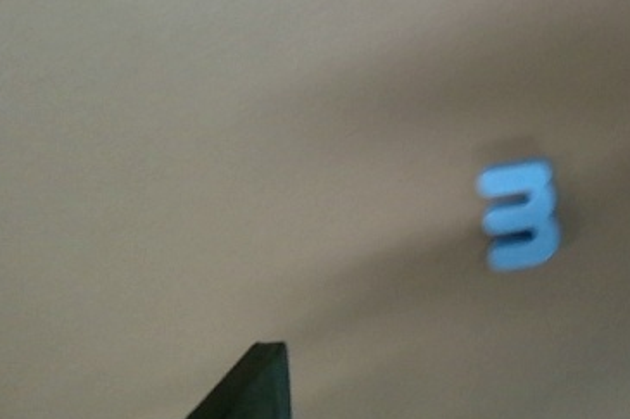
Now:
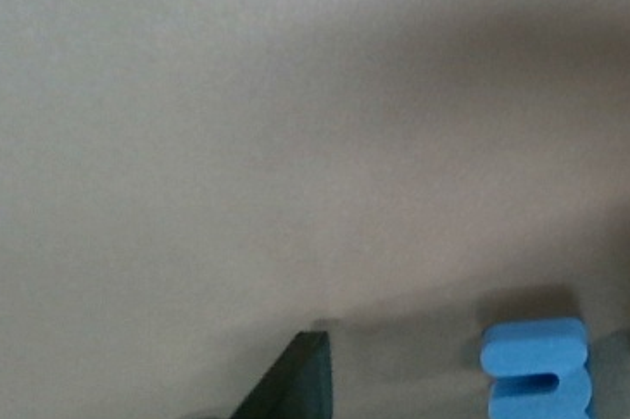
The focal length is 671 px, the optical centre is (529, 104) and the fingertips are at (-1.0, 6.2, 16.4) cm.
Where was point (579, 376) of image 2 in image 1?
[545, 191]
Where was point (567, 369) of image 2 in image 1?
[536, 188]
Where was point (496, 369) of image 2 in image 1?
[487, 191]
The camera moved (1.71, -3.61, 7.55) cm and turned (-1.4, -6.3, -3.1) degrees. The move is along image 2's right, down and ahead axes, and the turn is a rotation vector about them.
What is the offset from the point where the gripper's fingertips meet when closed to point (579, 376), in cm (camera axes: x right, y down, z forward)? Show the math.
Same point in image 1: (545, 191)
Lens distortion: small
Without the rotation = (545, 191) rotated by (1.4, 6.3, 3.1) degrees = (615, 178)
Shift in y = 178 - 376 = -198 px
Pixels from centre = 178 - 104 = 74 px
Depth = (focal length × move down - pixels from centre × move ahead) / shift = (671 × (-3.61) - 74 × 7.55) / (-198) = (-2422.31 - 558.7) / (-198) = -2981.01 / (-198) = 15.1 cm
Right of the camera = (x - centre x) × depth / focal length = (579 - 529) × 15.1 / 671 = 1.1 cm
Down from the camera = (y - centre y) × depth / focal length = (376 - 104) × 15.1 / 671 = 6.1 cm
Offset = (right, down, depth) - fingertips = (1.1, 6.1, 15.1) - (-1.0, 6.2, 16.4) = (2.1, -0.1, -1.3) cm
Between the fingers? maybe
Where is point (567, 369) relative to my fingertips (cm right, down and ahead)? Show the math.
Same point in image 1: (536, 188)
Lens distortion: small
Without the rotation = (536, 188) rotated by (1.4, 6.3, 3.1) degrees = (606, 174)
Shift in y = 174 - 369 = -195 px
Pixels from centre = 174 - 104 = 70 px
Depth = (focal length × move down - pixels from centre × move ahead) / shift = (671 × (-3.61) - 70 × 7.55) / (-195) = (-2422.31 - 528.5) / (-195) = -2950.81 / (-195) = 15.1 cm
Right of the camera = (x - centre x) × depth / focal length = (567 - 529) × 15.1 / 671 = 0.9 cm
Down from the camera = (y - centre y) × depth / focal length = (369 - 104) × 15.1 / 671 = 6.0 cm
Offset = (right, down, depth) - fingertips = (0.9, 6.0, 15.1) - (-1.0, 6.2, 16.4) = (1.9, -0.2, -1.3) cm
Between the fingers? yes
